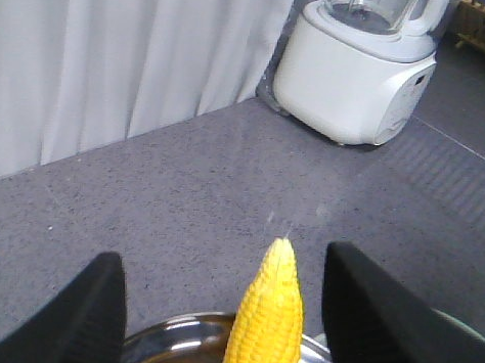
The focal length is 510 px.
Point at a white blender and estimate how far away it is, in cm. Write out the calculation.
Location: (354, 72)
Opposite edges: (313, 2), (434, 50)
Size in pixels = sqrt((434 - 313)^2 + (50 - 2)^2) = 130 px
True size: about 20.0 cm
Depth = focal length * true size / size in pixels = 510 * 20.0 / 130 = 78.5 cm
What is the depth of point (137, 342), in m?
0.304
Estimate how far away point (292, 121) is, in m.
0.854
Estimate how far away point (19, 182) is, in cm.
58.9
